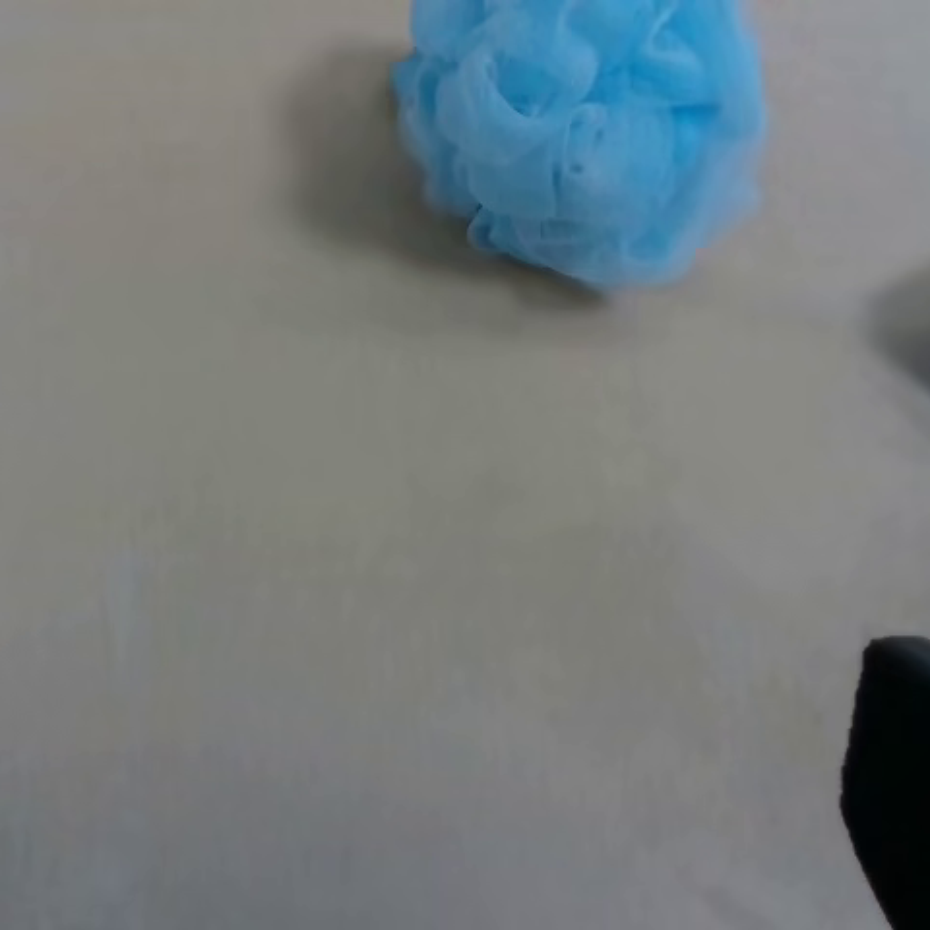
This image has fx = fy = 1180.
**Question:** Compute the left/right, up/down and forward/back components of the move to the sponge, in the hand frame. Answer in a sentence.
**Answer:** The hand-frame displacement from the fingertips to the sponge is 8.7 centimeters to the right, 1.8 centimeters up and 31.2 centimeters forward.

